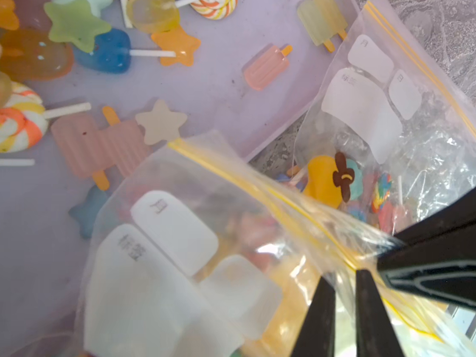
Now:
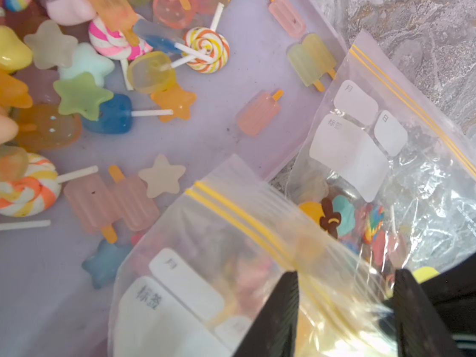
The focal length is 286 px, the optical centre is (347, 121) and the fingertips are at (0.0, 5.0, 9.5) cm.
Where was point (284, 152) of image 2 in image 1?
[290, 111]
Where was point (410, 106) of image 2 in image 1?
[424, 71]
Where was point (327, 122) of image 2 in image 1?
[340, 77]
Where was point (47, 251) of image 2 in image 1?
[29, 193]
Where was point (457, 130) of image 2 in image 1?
[467, 102]
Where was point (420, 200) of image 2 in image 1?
[428, 172]
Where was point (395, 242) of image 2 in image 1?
[402, 214]
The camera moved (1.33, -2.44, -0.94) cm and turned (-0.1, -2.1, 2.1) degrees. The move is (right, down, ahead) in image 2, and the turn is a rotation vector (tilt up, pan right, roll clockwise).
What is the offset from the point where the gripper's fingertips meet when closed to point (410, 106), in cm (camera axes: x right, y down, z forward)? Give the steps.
In image 1: (424, 71)
Lens distortion: small
With the camera's turn undone = (424, 71) rotated by (0.1, 2.1, -2.1) degrees = (433, 67)
Parallax in y = 67 - 106 = -39 px
Pixels from centre = 67 - 121 = -54 px
Depth = (focal length × move down - pixels from centre × move ahead) / parallax = (286 × (-2.44) - (-54) × (-0.94)) / (-39) = (-697.84 - 50.76) / (-39) = -748.6 / (-39) = 19.2 cm
Right of the camera = (x - centre x) × depth / focal length = (410 - 347) × 19.2 / 286 = 4.2 cm
Down from the camera = (y - centre y) × depth / focal length = (106 - 121) × 19.2 / 286 = -1.0 cm
From the fingertips = (right, down, depth) - fingertips = (4.2, -1.0, 19.2) - (0.0, 5.0, 9.5) = (4.2, -6.0, 9.7) cm
Between the fingers? no
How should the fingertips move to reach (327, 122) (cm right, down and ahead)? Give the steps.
In image 1: (340, 77)
Lens distortion: small
With the camera's turn undone = (340, 77) rotated by (0.1, 2.1, -2.1) degrees = (349, 77)
Parallax in y = 77 - 122 = -45 px
Pixels from centre = 77 - 121 = -44 px
Depth = (focal length × move down - pixels from centre × move ahead) / parallax = (286 × (-2.44) - (-44) × (-0.94)) / (-45) = (-697.84 - 41.36) / (-45) = -739.2 / (-45) = 16.4 cm
Right of the camera = (x - centre x) × depth / focal length = (327 - 347) × 16.4 / 286 = -1.1 cm
Down from the camera = (y - centre y) × depth / focal length = (122 - 121) × 16.4 / 286 = 0.1 cm
From the fingertips = (right, down, depth) - fingertips = (-1.1, 0.1, 16.4) - (0.0, 5.0, 9.5) = (-1.1, -4.9, 6.9) cm
Between the fingers? no
